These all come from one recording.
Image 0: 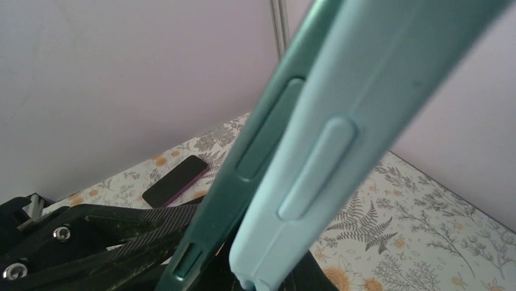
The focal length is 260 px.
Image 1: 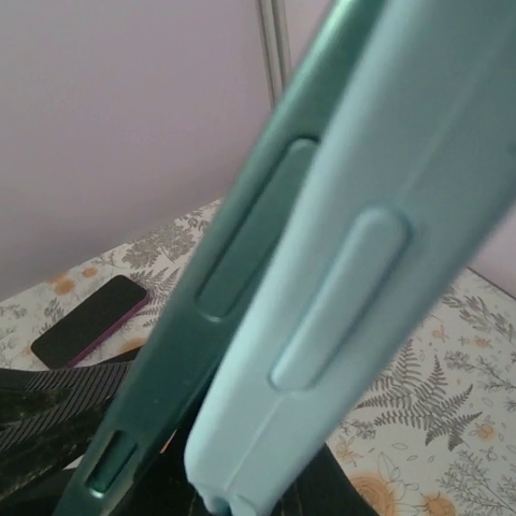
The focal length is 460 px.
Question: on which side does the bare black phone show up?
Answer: left

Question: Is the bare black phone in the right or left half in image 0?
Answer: left

